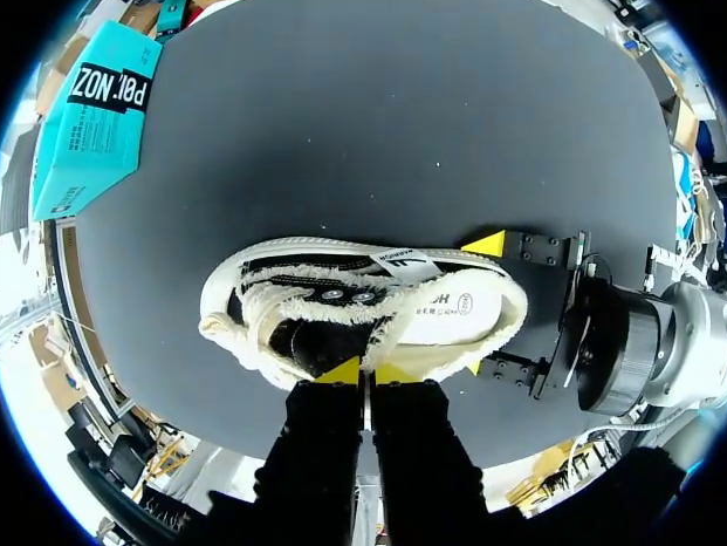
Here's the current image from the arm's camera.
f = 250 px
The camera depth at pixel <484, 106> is 0.16 metres.
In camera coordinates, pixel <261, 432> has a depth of 0.27 metres.
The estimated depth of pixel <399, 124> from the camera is 0.17 metres.
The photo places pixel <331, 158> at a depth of 0.18 metres.
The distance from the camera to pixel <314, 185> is 0.19 metres.
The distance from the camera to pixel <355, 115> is 0.17 metres.
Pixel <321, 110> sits 0.17 metres from the camera.
